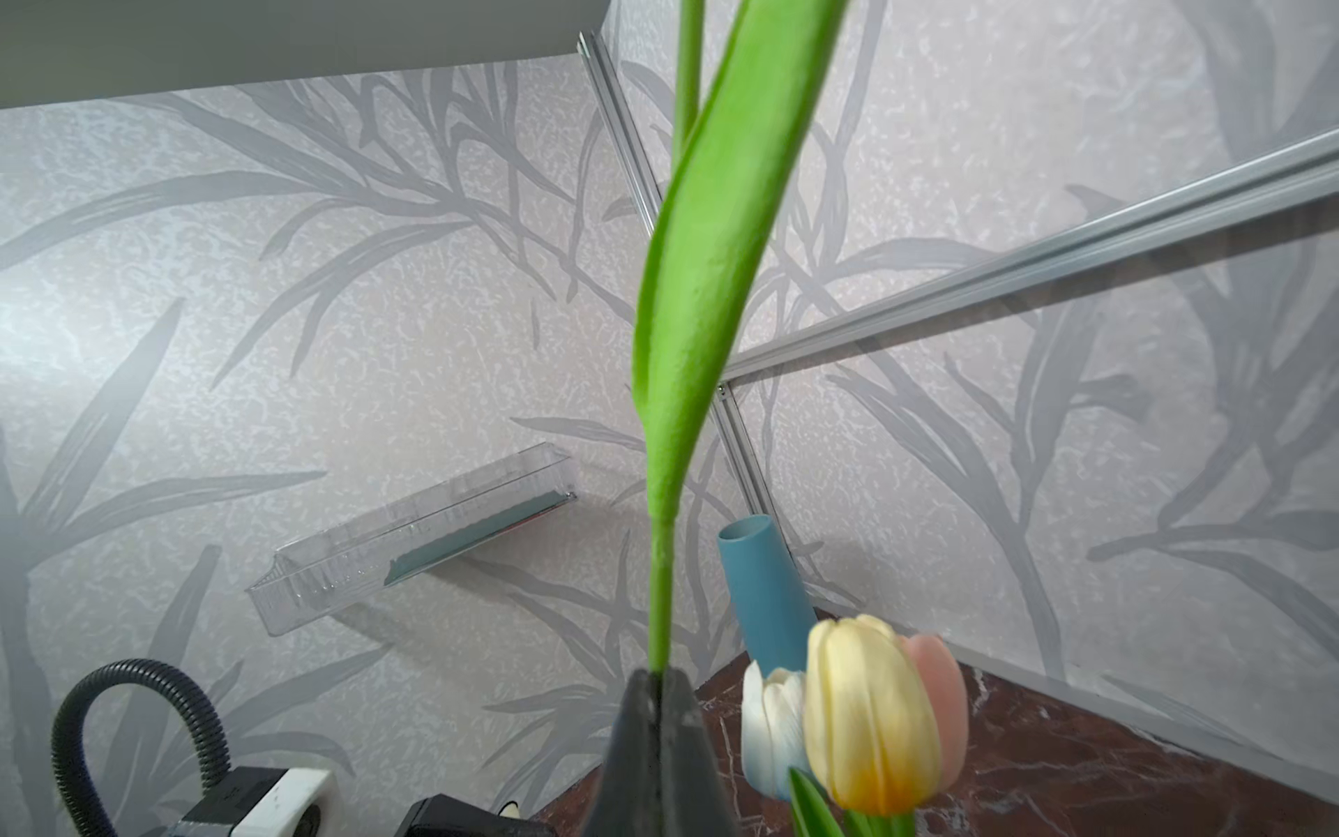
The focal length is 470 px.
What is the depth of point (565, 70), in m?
0.763
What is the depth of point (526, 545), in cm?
69.1
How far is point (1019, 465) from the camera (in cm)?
45.5
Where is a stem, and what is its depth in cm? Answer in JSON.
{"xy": [662, 527], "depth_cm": 8.2}
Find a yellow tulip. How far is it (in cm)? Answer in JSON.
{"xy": [872, 734], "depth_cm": 11.7}
